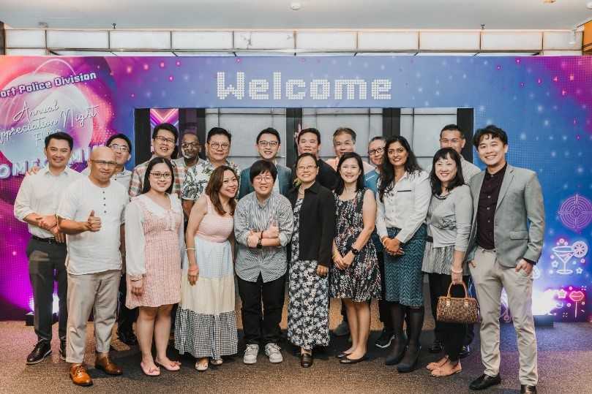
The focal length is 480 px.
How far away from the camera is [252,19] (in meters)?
7.45

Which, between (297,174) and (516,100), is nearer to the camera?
(297,174)

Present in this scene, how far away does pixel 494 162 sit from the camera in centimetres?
330

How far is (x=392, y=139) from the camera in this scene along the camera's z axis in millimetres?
3715

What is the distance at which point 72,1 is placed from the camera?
262 inches

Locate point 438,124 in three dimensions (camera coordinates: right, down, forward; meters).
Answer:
(2.30, -1.17, 7.71)

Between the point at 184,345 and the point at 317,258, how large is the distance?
4.04 feet

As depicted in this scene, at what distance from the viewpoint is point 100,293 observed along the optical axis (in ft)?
11.4

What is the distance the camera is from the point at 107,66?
483cm

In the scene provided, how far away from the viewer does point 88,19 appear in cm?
743

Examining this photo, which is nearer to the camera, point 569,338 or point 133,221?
point 133,221

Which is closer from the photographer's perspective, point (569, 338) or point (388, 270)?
point (388, 270)

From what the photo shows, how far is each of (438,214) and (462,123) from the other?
6.06ft

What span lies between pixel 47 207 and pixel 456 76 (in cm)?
398

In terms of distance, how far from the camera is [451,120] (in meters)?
7.83

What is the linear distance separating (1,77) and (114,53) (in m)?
3.57

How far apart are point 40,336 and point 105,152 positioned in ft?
5.77

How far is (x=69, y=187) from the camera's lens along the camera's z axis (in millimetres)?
3355

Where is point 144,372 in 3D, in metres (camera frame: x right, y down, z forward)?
(-1.15, 1.34, 3.63)

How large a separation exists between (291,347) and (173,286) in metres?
1.25

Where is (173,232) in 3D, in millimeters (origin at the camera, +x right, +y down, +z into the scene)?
(-896, 263, 3500)

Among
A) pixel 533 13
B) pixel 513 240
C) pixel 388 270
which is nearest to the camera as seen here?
pixel 513 240

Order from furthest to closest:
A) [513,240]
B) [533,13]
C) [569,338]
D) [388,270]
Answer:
[533,13]
[569,338]
[388,270]
[513,240]
